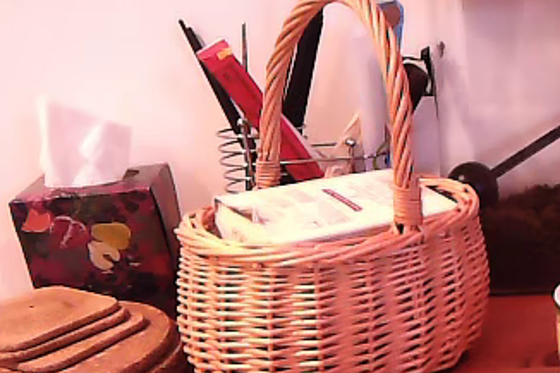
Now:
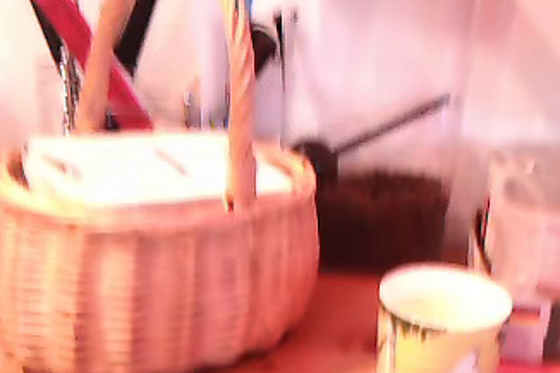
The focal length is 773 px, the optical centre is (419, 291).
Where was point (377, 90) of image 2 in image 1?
[528, 106]
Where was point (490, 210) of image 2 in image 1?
out of view
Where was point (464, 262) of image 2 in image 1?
out of view
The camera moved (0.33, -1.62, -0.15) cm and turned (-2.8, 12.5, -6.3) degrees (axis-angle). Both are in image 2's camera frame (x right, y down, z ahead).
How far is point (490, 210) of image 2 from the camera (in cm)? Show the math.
Same point in image 1: out of view, so can't triangulate
Depth ~ 65.5 cm
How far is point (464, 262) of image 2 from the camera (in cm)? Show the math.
Same point in image 1: out of view, so can't triangulate
Depth ~ 76.0 cm
